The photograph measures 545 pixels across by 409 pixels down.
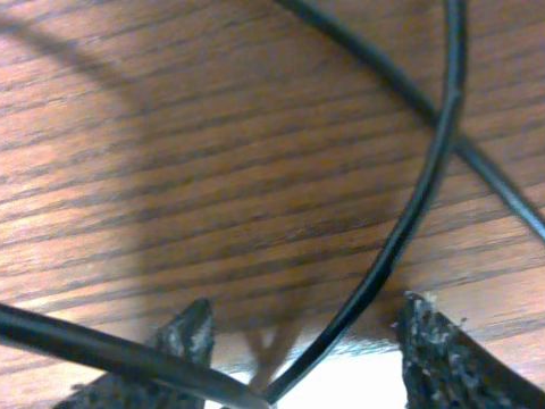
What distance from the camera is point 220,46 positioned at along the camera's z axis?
3.63 inches

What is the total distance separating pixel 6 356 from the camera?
4.19 inches

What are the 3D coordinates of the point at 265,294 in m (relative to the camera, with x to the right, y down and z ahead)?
(-0.002, 0.024, 0.099)

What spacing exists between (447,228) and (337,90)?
1.80 inches

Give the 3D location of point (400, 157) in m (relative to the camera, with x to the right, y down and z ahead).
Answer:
(0.033, -0.012, 0.092)

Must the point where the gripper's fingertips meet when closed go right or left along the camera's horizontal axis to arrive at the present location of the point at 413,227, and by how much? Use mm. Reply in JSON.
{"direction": "right", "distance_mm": 30}

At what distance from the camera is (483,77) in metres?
0.088

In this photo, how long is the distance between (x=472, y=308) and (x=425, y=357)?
30 millimetres

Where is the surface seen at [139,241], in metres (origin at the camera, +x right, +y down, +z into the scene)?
(-0.035, 0.010, 0.100)

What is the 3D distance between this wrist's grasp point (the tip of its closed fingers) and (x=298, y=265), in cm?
1.9

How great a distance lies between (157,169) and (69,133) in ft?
0.079

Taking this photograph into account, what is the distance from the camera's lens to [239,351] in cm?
10.1

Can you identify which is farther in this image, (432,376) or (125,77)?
(125,77)

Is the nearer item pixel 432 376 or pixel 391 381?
pixel 432 376

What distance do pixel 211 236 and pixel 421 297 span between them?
5.7cm

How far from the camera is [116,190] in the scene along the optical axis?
0.099m

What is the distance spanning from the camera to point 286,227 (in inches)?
3.78

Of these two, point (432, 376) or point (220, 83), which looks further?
point (220, 83)

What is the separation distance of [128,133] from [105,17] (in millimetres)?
29

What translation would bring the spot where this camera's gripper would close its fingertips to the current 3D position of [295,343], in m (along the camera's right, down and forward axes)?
(-0.001, 0.003, 0.005)

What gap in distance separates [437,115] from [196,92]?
61 mm

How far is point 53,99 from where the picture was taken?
0.318 feet

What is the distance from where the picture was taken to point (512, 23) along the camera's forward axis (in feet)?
0.282

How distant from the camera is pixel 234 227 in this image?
9.7 cm
